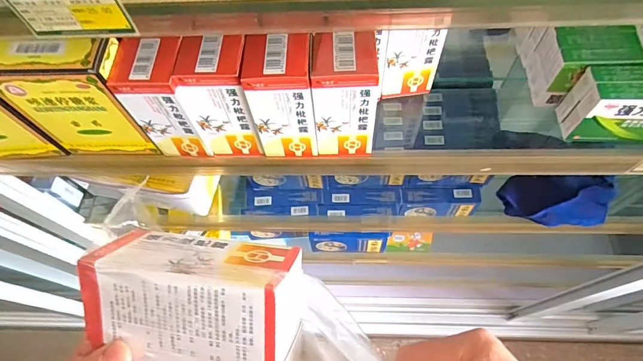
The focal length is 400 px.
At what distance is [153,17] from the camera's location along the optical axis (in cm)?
27.2

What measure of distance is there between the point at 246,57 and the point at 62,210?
45.1cm

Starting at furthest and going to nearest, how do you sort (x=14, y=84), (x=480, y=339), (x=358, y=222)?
(x=358, y=222), (x=14, y=84), (x=480, y=339)

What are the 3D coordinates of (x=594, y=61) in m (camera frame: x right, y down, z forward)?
(0.262, -0.114, 0.381)

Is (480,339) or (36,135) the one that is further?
(36,135)

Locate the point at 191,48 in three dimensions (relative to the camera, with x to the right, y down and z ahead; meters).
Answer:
(-0.116, -0.118, 0.352)

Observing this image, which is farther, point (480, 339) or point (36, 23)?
point (36, 23)

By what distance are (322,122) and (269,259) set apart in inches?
6.65

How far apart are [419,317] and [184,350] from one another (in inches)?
44.59

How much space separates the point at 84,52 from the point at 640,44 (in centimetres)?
51.5

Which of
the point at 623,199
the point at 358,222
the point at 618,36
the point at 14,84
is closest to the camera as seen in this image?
the point at 14,84

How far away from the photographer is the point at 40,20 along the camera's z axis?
0.264 metres

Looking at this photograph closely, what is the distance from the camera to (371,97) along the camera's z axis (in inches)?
13.70

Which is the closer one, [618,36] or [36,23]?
[36,23]

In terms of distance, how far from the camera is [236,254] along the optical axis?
258 millimetres

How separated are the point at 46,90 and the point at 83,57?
0.055 metres

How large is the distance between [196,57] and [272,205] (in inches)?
17.92

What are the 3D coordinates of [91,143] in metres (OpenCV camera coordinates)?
(-0.253, -0.041, 0.436)

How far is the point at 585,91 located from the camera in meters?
0.387

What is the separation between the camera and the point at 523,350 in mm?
1238

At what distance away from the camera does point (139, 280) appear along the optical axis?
0.773 ft

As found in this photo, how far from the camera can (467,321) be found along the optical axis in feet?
3.969

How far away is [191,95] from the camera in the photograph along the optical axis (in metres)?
0.355
